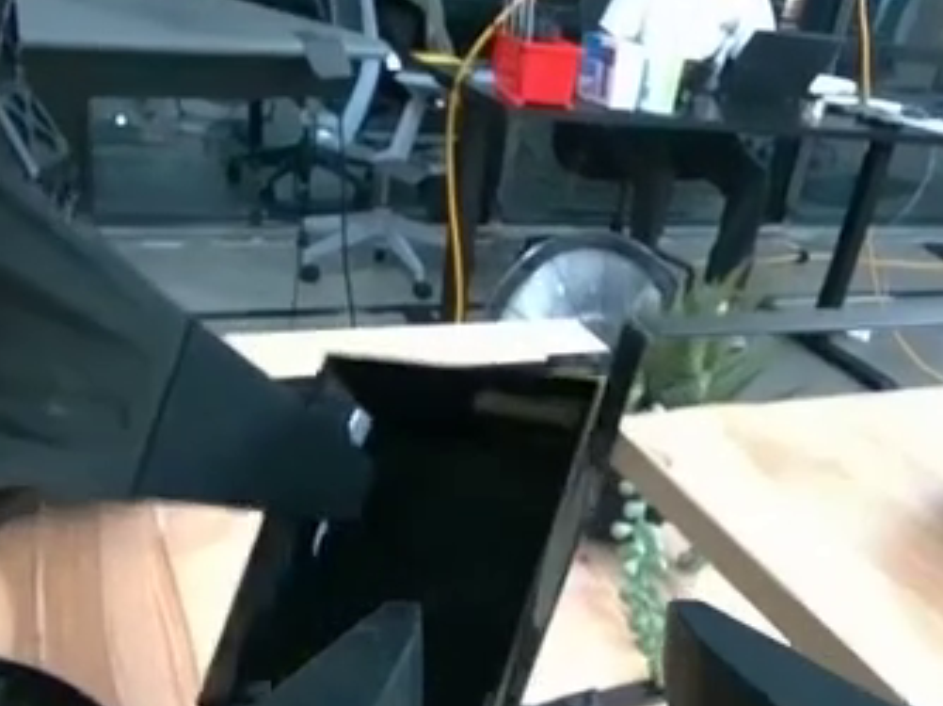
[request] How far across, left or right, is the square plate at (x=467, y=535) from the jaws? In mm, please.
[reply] left 11 mm
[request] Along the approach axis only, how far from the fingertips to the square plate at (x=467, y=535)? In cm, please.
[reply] 2.5 cm
